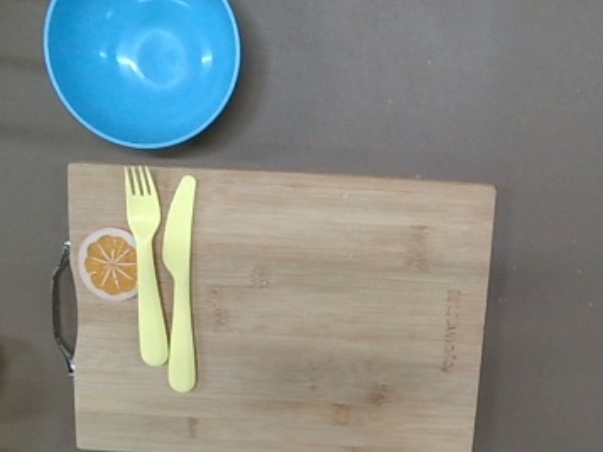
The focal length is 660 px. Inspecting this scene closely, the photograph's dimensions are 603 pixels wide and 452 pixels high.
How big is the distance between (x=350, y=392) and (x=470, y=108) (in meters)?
0.242

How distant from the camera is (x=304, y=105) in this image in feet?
1.661

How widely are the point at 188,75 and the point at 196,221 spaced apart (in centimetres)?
11.0

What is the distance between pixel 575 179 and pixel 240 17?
0.930 ft

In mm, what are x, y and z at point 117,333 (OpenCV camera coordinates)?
(-146, 86, 533)

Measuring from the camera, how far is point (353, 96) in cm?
50.2

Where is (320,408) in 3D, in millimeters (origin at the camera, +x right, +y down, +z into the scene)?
(15, 149, 526)

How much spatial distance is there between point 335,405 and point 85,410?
0.672 feet

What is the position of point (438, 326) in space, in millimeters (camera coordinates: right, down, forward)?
(108, 79, 507)

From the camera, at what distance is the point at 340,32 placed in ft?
1.630

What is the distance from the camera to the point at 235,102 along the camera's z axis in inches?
20.12

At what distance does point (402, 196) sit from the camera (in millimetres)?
497

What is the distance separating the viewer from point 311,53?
1.644 feet

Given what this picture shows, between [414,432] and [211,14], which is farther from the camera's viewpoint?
[414,432]

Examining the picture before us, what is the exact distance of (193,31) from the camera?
1.626 ft

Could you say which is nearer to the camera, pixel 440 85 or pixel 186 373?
pixel 440 85

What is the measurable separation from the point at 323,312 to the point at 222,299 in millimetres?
80

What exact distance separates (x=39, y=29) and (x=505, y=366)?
1.467ft

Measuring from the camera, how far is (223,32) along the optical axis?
0.477 metres

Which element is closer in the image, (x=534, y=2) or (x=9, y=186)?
(x=534, y=2)

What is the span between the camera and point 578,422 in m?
0.517
